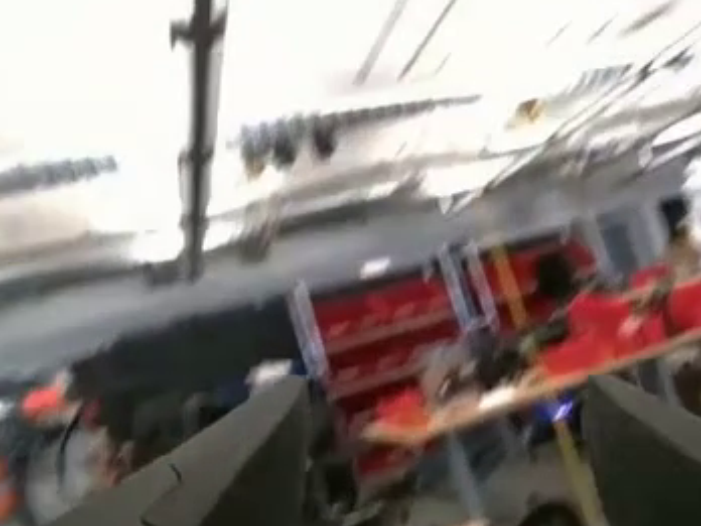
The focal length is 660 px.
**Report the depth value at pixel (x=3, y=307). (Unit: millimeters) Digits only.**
4436

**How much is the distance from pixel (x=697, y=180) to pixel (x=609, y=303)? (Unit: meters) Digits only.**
0.947

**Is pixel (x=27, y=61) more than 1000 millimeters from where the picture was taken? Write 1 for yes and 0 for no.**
1

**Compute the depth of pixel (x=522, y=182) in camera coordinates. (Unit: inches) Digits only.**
193.1

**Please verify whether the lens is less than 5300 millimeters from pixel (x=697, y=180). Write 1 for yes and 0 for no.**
1

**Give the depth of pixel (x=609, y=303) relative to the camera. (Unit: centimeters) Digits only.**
272.9

